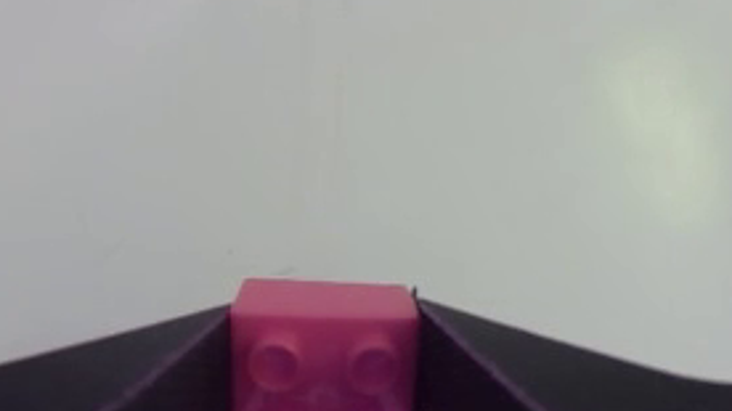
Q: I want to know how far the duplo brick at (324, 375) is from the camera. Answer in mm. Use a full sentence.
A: The camera sees the duplo brick at (324, 375) at a depth of 95 mm.
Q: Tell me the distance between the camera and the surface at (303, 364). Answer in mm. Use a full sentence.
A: From the lens, the surface at (303, 364) is about 95 mm away.
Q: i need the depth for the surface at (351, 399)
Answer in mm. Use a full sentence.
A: From where the picture was taken, the surface at (351, 399) is about 97 mm away.
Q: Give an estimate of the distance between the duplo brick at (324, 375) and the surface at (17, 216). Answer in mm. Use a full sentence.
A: The distance of the duplo brick at (324, 375) from the surface at (17, 216) is about 180 mm.
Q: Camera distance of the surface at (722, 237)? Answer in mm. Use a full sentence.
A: In this image, the depth of the surface at (722, 237) is roughly 236 mm.
